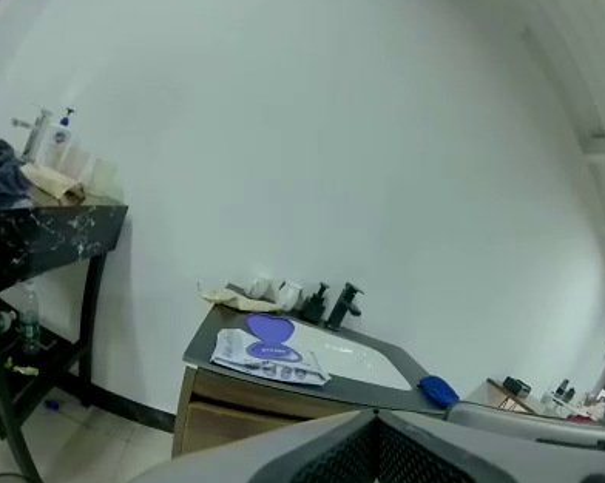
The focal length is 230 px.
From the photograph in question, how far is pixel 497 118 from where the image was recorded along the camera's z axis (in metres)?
0.891

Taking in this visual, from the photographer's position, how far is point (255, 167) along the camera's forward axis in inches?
31.21

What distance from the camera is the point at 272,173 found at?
801 mm

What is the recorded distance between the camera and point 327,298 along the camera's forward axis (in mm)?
853

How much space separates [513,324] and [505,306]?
0.209 meters

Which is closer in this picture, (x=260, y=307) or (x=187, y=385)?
(x=187, y=385)

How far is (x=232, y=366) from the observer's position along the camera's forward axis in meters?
0.360

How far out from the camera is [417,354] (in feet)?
3.055

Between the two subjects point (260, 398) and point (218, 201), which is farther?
point (218, 201)

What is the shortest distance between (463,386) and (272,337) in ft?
4.396

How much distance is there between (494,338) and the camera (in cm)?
99.6

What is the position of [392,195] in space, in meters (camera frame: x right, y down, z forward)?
(0.332, -0.187, 0.854)

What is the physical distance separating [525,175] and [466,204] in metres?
0.523

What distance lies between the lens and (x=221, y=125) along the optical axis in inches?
30.25

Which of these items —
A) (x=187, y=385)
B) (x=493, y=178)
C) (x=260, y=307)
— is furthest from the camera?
(x=493, y=178)

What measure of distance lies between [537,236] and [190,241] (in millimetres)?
1782

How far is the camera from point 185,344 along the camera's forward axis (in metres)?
0.800

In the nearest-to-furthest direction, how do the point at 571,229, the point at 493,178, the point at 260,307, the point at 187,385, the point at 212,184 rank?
1. the point at 187,385
2. the point at 260,307
3. the point at 212,184
4. the point at 493,178
5. the point at 571,229

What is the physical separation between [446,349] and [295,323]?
0.841 metres

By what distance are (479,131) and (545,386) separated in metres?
2.545

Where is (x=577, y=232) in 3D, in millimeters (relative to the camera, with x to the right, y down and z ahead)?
(2083, -239, 1054)

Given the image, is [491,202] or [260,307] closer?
[260,307]

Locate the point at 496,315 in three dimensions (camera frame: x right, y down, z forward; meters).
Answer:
(1.093, 0.381, 0.977)
